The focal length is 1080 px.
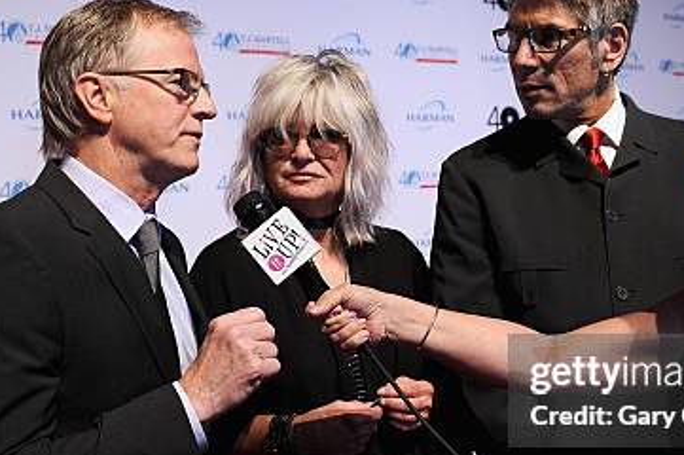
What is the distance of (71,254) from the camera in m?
1.53

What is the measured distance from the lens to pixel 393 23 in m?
4.40

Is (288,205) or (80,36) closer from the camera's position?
(80,36)

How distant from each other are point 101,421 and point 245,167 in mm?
1006

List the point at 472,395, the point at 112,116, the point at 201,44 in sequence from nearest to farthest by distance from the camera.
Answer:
the point at 112,116 < the point at 472,395 < the point at 201,44

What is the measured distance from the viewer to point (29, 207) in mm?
1554

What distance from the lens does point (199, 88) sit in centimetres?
182

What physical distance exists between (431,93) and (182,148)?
9.22ft

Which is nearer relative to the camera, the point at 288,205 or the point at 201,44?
the point at 288,205

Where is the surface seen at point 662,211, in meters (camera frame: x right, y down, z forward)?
(0.64, -0.03, 2.13)

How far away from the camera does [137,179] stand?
68.4 inches

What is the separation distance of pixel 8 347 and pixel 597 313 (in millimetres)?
1134

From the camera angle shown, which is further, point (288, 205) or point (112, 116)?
point (288, 205)

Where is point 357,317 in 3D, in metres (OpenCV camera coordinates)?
(0.03, 0.15, 1.83)

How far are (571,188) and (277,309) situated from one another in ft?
2.13

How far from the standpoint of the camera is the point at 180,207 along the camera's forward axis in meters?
3.87

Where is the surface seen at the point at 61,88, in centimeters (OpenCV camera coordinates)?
(-44, -22, 173)

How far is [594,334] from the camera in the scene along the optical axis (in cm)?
188

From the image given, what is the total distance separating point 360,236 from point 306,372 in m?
0.32

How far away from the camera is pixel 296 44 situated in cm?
417

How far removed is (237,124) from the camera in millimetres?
3992

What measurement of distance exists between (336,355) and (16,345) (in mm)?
898

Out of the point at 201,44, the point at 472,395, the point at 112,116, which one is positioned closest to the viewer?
the point at 112,116
